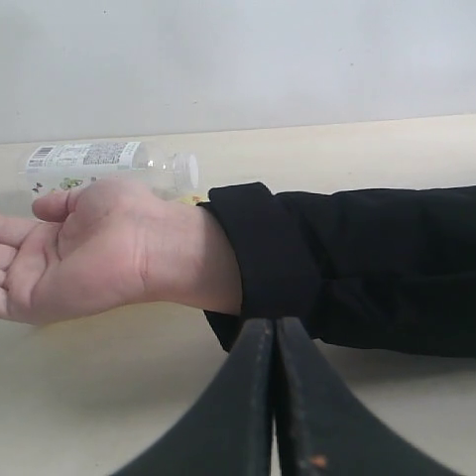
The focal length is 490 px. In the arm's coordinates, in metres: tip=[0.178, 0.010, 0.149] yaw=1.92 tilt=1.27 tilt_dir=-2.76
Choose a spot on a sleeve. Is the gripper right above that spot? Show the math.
Sleeve: at (397, 258)
Spot straight below the gripper: below the picture
Offset right in the picture ≈ 0.068 m
Offset up in the picture ≈ 0.133 m
Picture right, in the arm's axes = (cos(yaw), sin(yaw)) = (cos(1.92), sin(1.92)) = (-0.342, 0.940)
Picture up, in the arm's axes = (-sin(yaw), cos(yaw)) = (-0.940, -0.342)
Move = offset right × picture right + offset up × picture up = 0.068 × (-0.342, 0.940) + 0.133 × (-0.940, -0.342) = (-0.148, 0.018) m
Target = tip + move = (0.178, 0.010) + (-0.148, 0.018) = (0.030, 0.028) m
Distance to move = √((-0.148)² + 0.018²) = 0.149 m
Lined up (within 0.02 m)? 0.149 ≥ 0.02, so no
